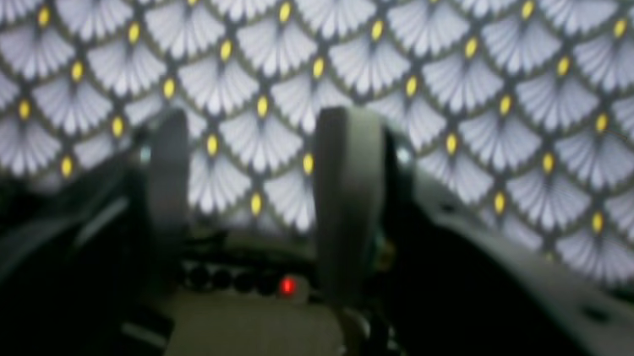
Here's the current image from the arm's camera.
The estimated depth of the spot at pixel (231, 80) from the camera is 182 mm.
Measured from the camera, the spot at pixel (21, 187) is 172 mm away.
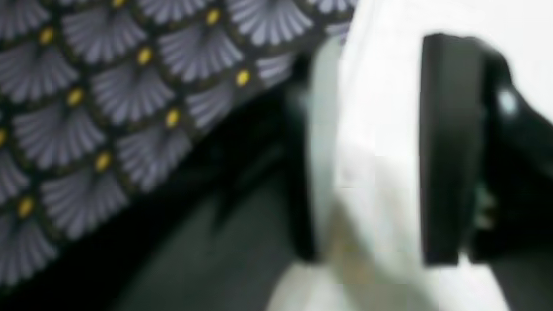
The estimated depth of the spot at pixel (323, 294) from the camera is 180 mm.
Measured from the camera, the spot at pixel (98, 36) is 219 mm away.
